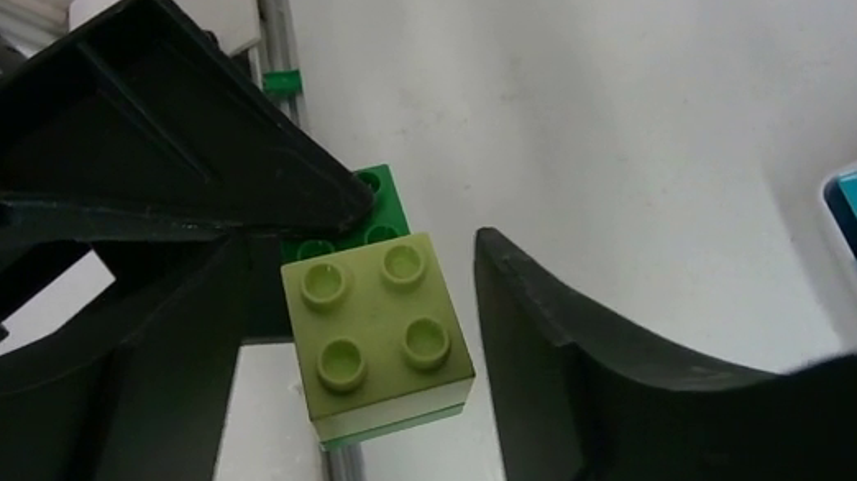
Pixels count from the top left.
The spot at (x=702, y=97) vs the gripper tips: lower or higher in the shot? higher
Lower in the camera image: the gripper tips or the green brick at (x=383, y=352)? the green brick at (x=383, y=352)
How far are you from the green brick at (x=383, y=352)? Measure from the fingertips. around 0.034 m
